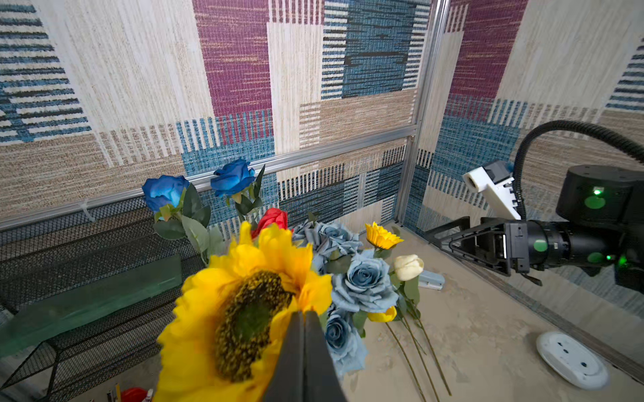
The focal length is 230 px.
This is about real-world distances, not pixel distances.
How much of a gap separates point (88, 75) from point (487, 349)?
97.1 cm

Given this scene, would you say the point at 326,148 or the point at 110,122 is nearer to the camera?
the point at 110,122

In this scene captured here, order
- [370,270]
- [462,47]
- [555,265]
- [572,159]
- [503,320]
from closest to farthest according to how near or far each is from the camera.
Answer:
[370,270], [555,265], [572,159], [503,320], [462,47]

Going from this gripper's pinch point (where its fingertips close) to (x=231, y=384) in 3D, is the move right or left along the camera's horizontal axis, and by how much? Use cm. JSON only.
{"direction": "left", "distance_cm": 3.2}

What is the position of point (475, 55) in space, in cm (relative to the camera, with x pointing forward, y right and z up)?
(63.6, 46.4, 37.2)

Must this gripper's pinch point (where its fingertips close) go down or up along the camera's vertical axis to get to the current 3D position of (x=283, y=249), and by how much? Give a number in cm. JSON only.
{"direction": "up", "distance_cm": 2.4}

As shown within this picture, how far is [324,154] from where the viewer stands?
66.0cm

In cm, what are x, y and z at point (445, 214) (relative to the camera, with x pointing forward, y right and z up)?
(85.3, 50.9, -6.7)

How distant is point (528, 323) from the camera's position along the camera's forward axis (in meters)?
0.61

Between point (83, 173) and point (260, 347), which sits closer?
point (260, 347)

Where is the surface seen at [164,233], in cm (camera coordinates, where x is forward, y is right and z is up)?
(32.3, -21.1, -5.1)

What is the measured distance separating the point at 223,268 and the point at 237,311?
0.075 ft

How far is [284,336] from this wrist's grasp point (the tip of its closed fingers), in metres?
0.01

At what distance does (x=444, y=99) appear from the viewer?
2.426 ft

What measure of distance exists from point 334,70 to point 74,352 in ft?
2.77

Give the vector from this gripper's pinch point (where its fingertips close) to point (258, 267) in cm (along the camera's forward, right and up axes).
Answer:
(2.6, -2.9, 1.4)

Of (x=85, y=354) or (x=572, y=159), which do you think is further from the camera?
(x=572, y=159)

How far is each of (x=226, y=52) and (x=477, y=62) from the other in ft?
2.21

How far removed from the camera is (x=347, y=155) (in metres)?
0.74

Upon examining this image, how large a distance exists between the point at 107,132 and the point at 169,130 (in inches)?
3.68

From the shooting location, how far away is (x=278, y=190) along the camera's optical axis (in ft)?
2.12

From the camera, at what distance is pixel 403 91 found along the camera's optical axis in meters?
0.75

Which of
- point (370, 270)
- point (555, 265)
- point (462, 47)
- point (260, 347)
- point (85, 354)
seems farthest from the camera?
point (462, 47)

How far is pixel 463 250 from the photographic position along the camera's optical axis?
30.6cm

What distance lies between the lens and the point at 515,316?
2.053 feet

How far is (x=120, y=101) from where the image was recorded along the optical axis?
38.4 centimetres

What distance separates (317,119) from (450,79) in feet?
1.50
